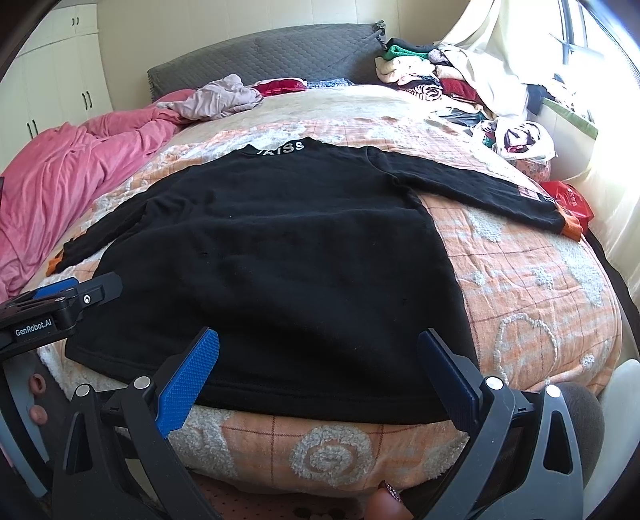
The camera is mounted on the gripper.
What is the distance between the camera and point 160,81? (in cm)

146.6 centimeters

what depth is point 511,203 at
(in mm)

267 millimeters

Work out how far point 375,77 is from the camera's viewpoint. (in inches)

62.5 inches

